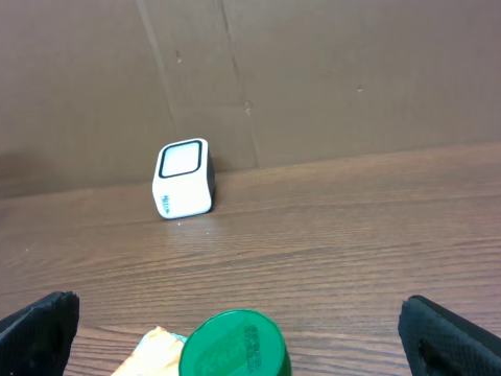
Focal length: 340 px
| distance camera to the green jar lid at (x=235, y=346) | 20.4 cm. |
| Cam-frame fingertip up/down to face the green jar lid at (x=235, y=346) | Down. |
